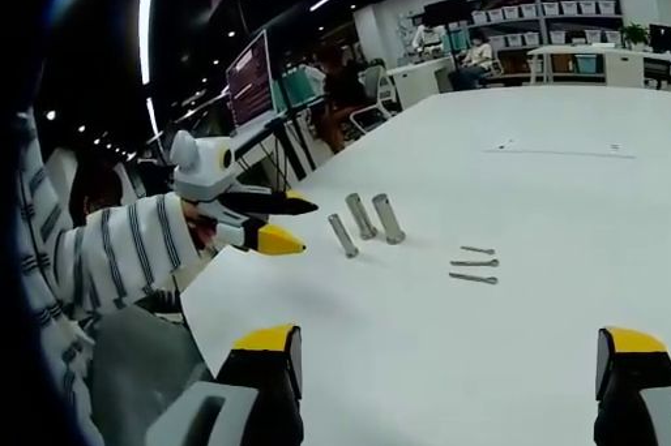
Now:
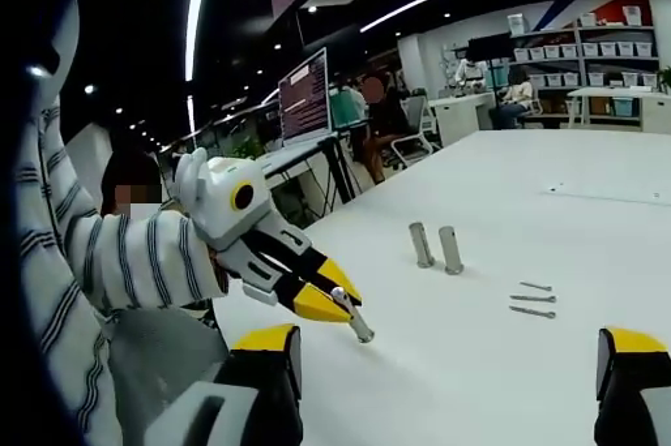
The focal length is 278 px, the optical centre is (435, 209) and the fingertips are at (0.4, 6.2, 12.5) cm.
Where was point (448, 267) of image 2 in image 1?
[389, 237]
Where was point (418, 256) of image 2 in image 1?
[359, 227]
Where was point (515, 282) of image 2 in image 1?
[456, 246]
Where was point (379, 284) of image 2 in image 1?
[320, 261]
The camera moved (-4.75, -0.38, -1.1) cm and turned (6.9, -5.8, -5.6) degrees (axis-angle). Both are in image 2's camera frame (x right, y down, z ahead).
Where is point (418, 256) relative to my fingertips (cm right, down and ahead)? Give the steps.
Match in image 1: (359, 227)
Lens distortion: too large to triangulate
Depth by eye ≈ 38.6 cm
Right of the camera = (x - centre x) × depth / focal length = (418 - 435) × 38.6 / 278 = -2.4 cm
Down from the camera = (y - centre y) × depth / focal length = (256 - 209) × 38.6 / 278 = 6.5 cm
From the fingertips = (right, down, depth) - fingertips = (-2.4, 6.5, 38.6) - (0.4, 6.2, 12.5) = (-2.8, 0.3, 26.1) cm
Would closing now pinch that exact spot? no
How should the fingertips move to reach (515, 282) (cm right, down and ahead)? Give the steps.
Match in image 1: (456, 246)
Lens distortion: too large to triangulate
Depth by eye ≈ 32.1 cm
Right of the camera ≈ 9.8 cm
Down from the camera ≈ 8.8 cm
From the fingertips = (right, down, depth) - fingertips = (9.8, 8.8, 32.1) - (0.4, 6.2, 12.5) = (9.4, 2.6, 19.6) cm
Would closing now pinch that exact spot? no
